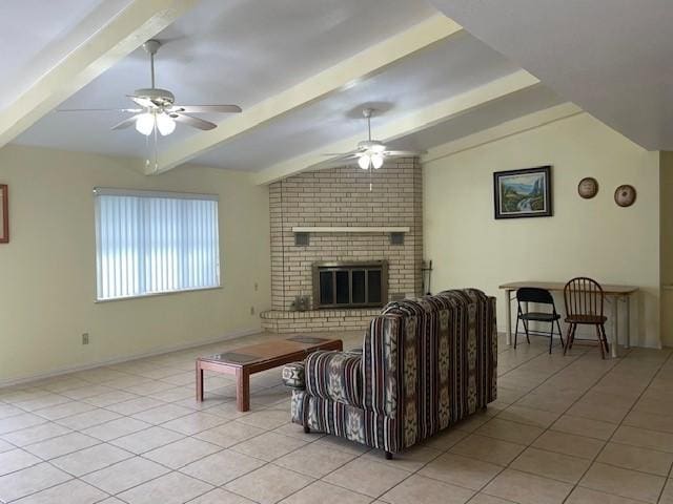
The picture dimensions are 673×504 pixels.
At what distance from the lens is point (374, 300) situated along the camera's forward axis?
8086 millimetres

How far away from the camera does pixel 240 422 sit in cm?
400

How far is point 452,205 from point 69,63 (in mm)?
5512

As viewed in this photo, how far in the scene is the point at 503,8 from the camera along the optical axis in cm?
236

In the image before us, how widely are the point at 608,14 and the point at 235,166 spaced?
5472 millimetres

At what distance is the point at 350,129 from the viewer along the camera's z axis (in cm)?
632

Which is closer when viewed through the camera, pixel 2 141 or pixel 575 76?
pixel 575 76

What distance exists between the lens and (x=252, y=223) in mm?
7695

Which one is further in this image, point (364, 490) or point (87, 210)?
point (87, 210)

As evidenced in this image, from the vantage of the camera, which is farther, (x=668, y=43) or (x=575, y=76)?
(x=575, y=76)

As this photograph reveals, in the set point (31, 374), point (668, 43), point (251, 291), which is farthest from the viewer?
point (251, 291)

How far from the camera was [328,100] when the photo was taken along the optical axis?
17.0 feet

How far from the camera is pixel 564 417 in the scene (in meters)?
3.97

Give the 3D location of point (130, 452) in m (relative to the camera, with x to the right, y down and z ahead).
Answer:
(-1.32, 1.29, 3.48)

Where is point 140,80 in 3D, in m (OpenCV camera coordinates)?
(-1.50, -1.31, 4.12)

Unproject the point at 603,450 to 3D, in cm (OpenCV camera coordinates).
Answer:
(166, 124, 335)

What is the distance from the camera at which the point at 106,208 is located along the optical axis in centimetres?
589

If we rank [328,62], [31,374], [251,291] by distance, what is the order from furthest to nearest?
[251,291] > [31,374] > [328,62]

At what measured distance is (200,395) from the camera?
14.9 ft

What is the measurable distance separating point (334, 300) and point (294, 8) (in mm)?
5114

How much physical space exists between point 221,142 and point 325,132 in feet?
4.49

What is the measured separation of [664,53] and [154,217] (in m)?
5.28

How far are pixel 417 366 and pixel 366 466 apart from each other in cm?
66
